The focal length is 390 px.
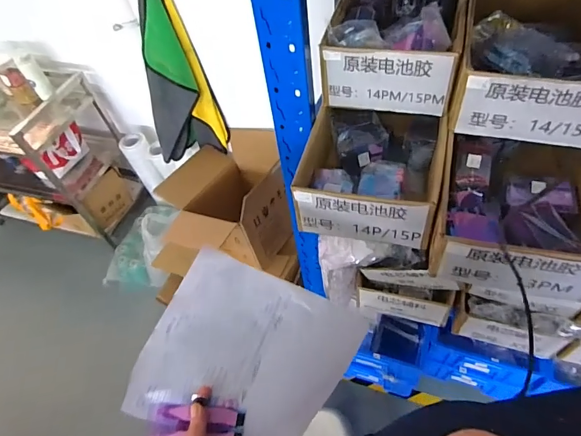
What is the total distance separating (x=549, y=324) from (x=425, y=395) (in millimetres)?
664

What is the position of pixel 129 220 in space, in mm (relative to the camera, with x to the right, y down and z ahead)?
(-802, 18, 1989)

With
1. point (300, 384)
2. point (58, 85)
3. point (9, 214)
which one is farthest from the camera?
point (9, 214)

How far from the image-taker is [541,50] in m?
0.631

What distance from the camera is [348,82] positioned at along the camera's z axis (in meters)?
0.673

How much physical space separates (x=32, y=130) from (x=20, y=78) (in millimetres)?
285

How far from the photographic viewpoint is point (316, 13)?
3.009 feet

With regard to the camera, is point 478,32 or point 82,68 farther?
point 82,68

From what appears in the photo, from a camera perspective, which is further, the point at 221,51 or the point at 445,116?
the point at 221,51

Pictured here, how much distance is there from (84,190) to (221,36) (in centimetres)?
92.6

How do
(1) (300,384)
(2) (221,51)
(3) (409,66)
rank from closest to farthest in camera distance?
(1) (300,384)
(3) (409,66)
(2) (221,51)

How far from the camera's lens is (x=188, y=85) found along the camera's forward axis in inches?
47.35

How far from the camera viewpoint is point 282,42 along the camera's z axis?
1.924ft

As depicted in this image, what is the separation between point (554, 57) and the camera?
62.5 cm

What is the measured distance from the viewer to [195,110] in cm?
130.3

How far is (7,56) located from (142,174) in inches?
25.69

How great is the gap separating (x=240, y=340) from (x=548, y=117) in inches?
21.61

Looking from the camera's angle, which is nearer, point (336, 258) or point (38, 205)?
point (336, 258)

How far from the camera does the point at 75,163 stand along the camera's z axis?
1.762 metres

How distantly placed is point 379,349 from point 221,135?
2.952 feet

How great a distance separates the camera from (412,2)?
778mm

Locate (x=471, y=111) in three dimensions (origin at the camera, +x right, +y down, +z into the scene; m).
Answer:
(0.285, -0.166, 0.603)

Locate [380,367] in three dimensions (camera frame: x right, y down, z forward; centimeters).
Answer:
(27.2, 45.4, 113.6)
